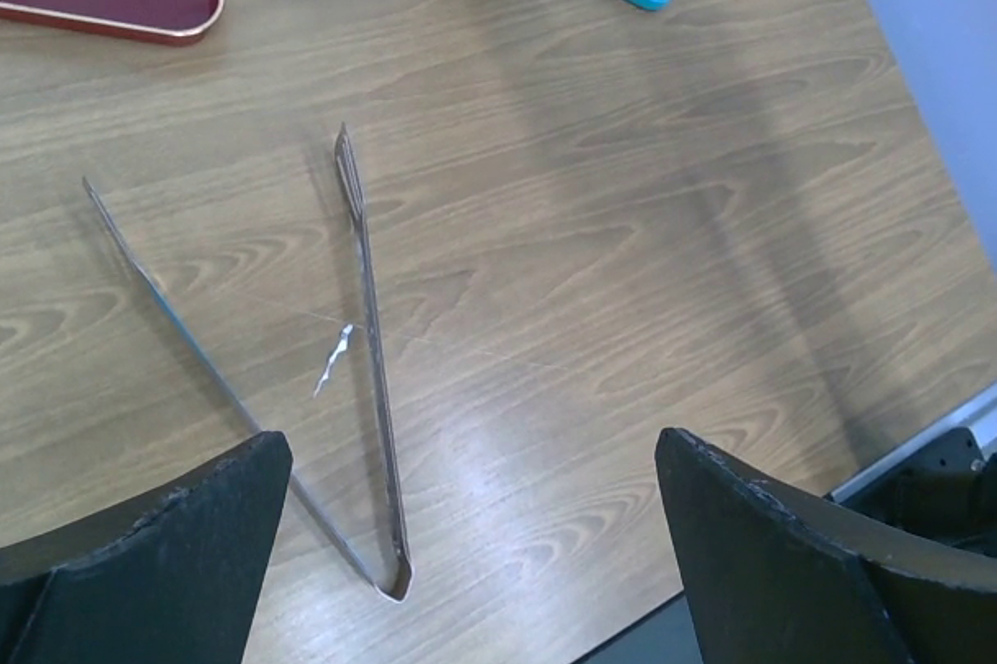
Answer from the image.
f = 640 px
The red tray at <168, 7> never gets reached by a sideways scan starting at the image centre if the scan goes which way, right or left? Right.
If you push the small white scrap at <346, 332> toward the centre of the photo, on which side of it are you, left or right? Left.
Someone directly behind the camera, looking where it looks, wants to face the small white scrap at <346, 332>. Should they turn right or left? Left.
